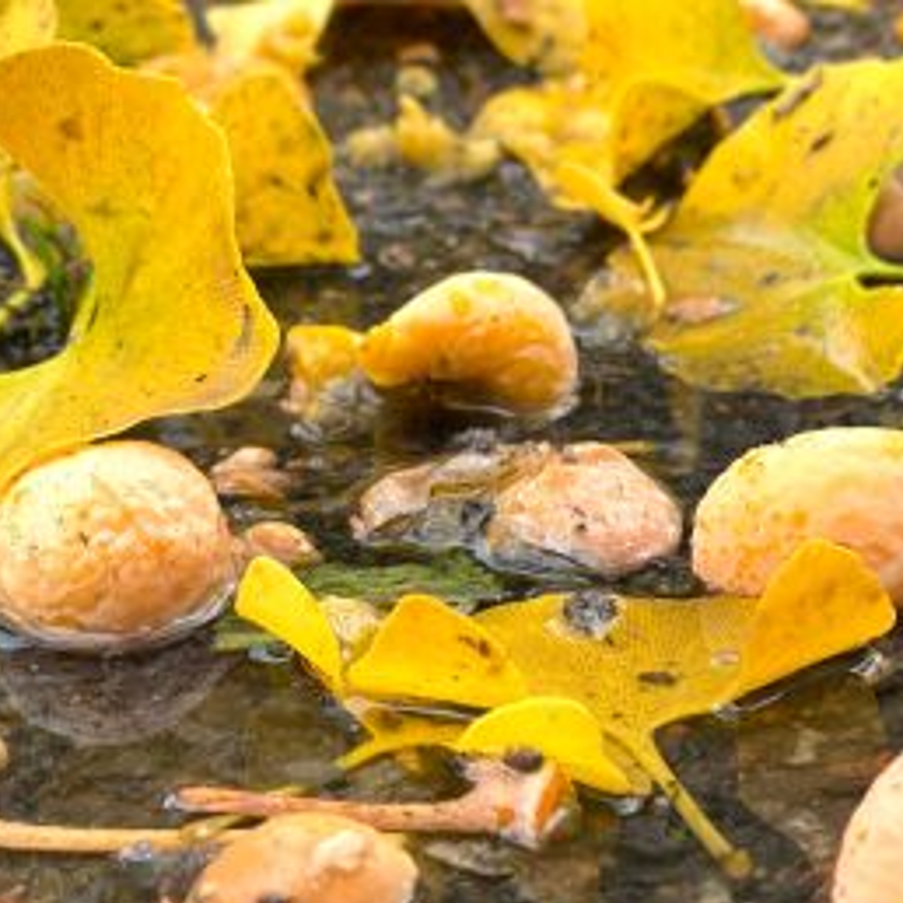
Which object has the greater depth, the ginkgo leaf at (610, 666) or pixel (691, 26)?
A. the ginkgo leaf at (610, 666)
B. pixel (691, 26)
B
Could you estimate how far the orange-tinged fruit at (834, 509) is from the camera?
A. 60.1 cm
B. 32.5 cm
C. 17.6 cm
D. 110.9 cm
B
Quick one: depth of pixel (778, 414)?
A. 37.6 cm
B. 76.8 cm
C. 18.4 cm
A
